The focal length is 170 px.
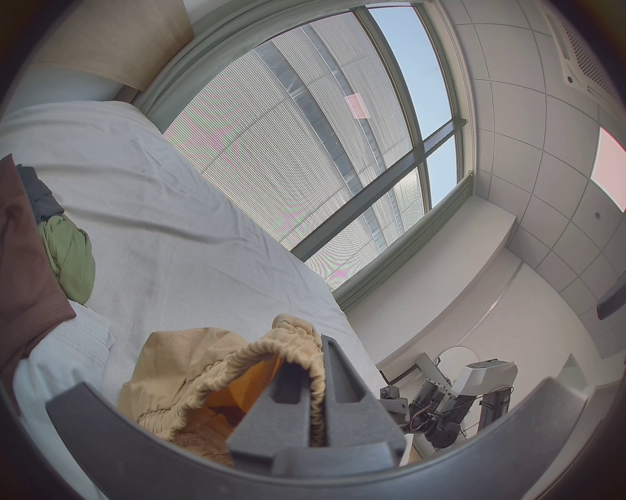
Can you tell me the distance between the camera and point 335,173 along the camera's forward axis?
130.0 cm

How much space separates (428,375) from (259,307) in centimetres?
225.8

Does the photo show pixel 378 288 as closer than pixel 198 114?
No

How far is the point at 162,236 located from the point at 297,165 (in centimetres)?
104.8

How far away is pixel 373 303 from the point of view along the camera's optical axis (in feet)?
6.629

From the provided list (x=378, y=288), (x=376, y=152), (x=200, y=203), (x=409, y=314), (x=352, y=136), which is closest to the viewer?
(x=200, y=203)

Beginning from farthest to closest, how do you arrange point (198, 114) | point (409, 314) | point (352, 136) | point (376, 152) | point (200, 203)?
1. point (409, 314)
2. point (376, 152)
3. point (352, 136)
4. point (198, 114)
5. point (200, 203)

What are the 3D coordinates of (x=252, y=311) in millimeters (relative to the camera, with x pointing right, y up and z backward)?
(-165, -167, -431)

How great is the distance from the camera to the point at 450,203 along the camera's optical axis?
5.967 feet

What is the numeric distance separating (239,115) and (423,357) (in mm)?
2938

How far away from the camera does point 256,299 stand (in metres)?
0.490

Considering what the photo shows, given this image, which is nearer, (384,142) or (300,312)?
(300,312)

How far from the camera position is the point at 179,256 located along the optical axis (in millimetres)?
327

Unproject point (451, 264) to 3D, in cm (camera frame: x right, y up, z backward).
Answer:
(171.4, -17.4, -173.3)

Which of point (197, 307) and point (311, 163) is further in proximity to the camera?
point (311, 163)

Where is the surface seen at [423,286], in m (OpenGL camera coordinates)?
(1.340, -0.435, -1.807)

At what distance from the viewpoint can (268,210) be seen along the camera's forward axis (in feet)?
4.073

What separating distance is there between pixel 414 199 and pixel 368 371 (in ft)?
6.094

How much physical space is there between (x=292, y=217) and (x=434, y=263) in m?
1.828

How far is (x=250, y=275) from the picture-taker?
0.562m

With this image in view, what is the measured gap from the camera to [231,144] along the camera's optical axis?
880 millimetres

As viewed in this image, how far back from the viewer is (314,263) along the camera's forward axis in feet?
5.446

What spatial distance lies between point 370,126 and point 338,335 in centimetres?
156.2
